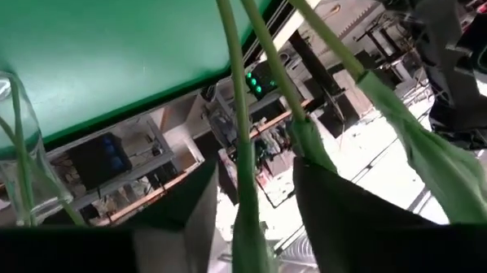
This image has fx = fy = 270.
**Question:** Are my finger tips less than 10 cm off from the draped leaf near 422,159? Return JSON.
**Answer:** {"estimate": true}

